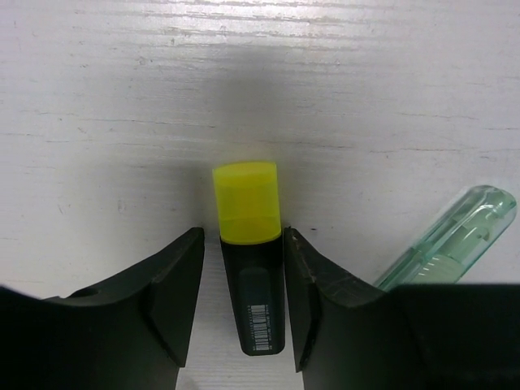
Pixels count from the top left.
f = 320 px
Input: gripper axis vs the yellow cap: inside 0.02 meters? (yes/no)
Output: No.
